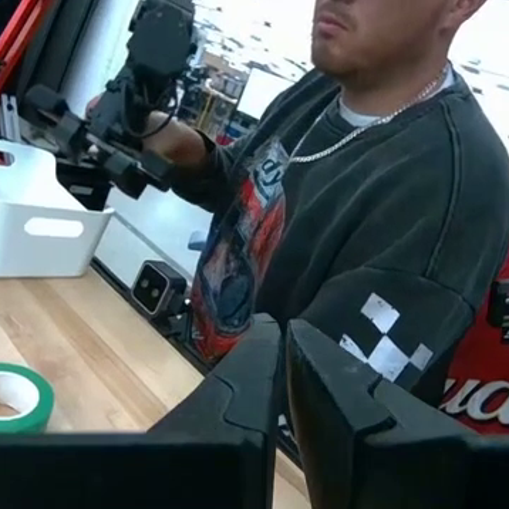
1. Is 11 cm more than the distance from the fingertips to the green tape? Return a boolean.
False
